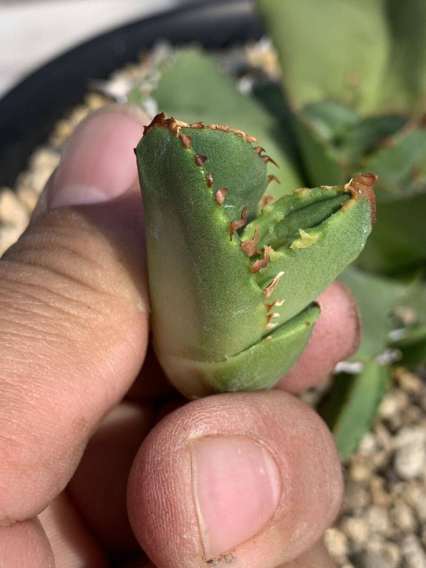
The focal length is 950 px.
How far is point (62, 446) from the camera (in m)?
0.115
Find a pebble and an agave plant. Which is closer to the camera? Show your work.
Pebble: at (354, 497), depth ≈ 16.9 cm
Agave plant: at (236, 255), depth ≈ 10.5 cm
Comparison: 10.5 < 16.9
Closer: agave plant
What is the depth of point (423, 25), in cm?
16.8
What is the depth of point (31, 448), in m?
0.111
